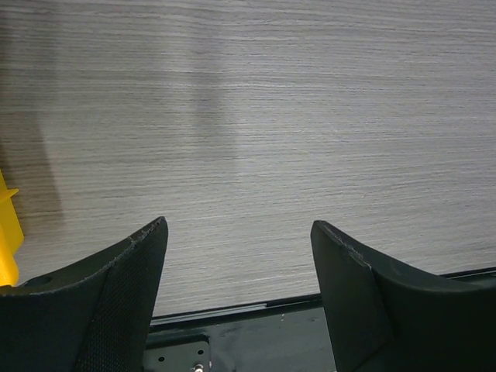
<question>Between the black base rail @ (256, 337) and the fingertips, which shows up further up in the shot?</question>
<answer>In the shot, the fingertips appear further up.</answer>
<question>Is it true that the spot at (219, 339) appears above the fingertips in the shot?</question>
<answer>No.</answer>
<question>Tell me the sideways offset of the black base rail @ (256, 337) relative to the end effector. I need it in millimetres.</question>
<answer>Estimate: 12 mm to the right.</answer>
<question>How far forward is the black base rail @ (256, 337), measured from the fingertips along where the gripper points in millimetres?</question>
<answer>The black base rail @ (256, 337) is 7 mm ahead.</answer>
